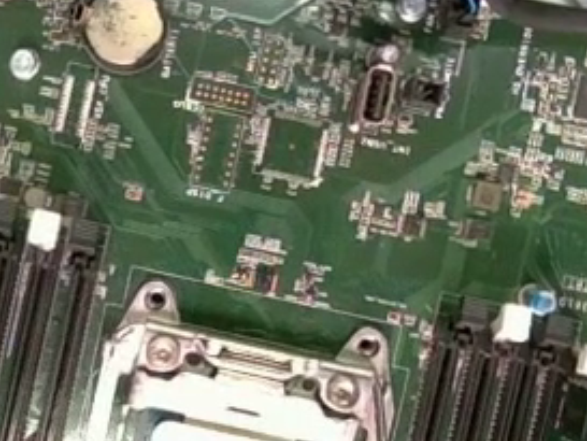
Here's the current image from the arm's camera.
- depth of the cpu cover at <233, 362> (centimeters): 21.4
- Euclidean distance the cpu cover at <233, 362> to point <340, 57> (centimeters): 8.3
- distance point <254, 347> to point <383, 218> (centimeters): 4.7
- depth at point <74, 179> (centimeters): 21.5
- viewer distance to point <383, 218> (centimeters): 22.4
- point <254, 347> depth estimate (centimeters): 21.6
